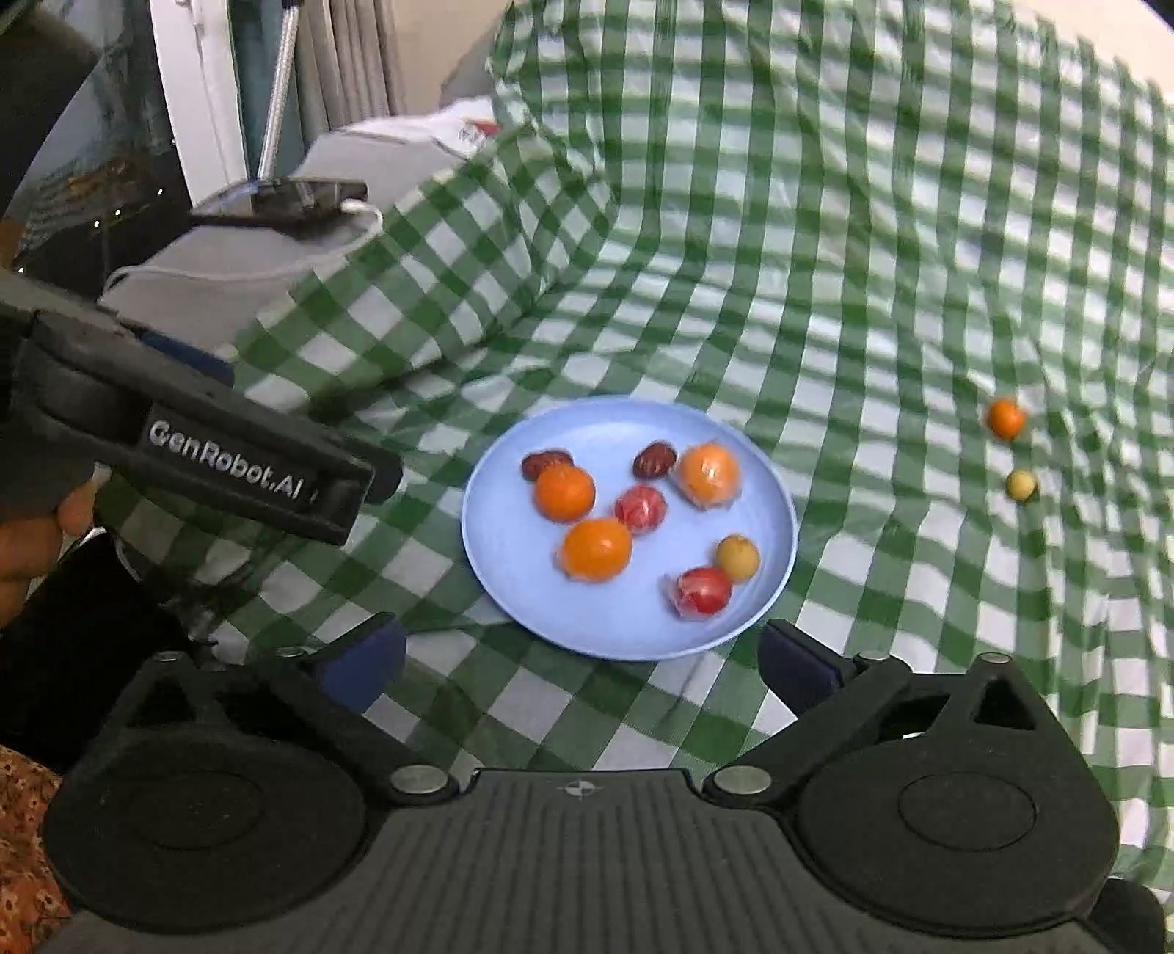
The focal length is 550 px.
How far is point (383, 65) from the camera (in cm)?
75.4
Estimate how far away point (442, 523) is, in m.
0.336
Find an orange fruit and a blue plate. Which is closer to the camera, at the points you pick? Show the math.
Orange fruit: at (564, 492), depth ≈ 32.7 cm
Blue plate: at (621, 617), depth ≈ 29.5 cm
Comparison: 29.5 < 32.7
Closer: blue plate
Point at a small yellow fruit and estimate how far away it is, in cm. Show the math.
Pixel: (735, 555)
Edges: (721, 541), (754, 573)
Span in pixels = √((754 − 721)² + (573 − 541)²) = 46 px
Actual span ≈ 2.7 cm
Depth = focal length × actual span ÷ span in pixels = 550 × 2.7 ÷ 46 = 32.3 cm
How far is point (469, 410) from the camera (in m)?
0.411
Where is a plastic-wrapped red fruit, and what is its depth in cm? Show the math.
Pixel: (642, 508)
Edges: (625, 491), (658, 525)
Span in pixels = √((658 − 625)² + (525 − 491)²) = 47 px
Actual span ≈ 2.8 cm
Depth = focal length × actual span ÷ span in pixels = 550 × 2.8 ÷ 47 = 32.8 cm
